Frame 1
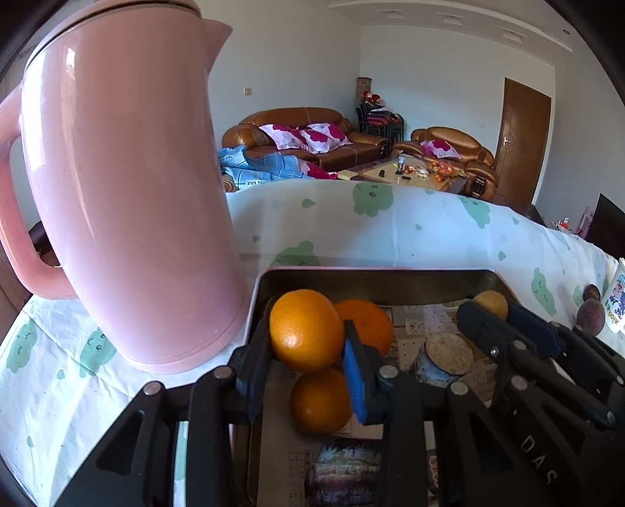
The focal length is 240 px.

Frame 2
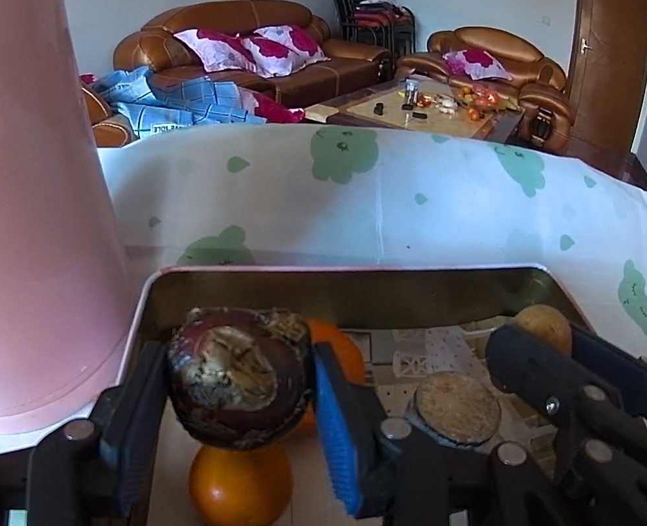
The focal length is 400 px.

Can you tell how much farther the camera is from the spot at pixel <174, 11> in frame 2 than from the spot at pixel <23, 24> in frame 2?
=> 2053mm
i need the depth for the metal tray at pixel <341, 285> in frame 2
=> 178mm
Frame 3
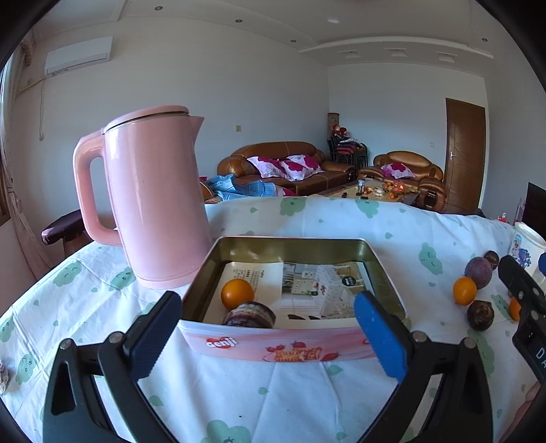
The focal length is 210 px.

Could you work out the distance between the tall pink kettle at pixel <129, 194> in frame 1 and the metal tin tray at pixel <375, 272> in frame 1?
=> 158mm
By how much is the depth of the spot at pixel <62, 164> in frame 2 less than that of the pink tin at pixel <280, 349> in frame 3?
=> 27mm
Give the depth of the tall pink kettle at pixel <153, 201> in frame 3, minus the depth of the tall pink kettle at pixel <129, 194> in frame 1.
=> 133mm
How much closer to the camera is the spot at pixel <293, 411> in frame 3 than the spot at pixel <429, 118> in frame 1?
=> 2937mm
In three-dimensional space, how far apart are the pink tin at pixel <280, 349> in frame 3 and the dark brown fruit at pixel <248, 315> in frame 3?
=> 40mm
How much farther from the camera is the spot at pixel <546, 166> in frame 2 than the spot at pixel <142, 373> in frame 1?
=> 125mm
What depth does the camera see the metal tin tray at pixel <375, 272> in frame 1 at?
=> 165mm
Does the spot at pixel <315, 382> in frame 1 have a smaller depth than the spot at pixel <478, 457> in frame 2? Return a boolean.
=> false
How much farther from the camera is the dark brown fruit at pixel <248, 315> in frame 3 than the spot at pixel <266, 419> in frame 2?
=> 66mm
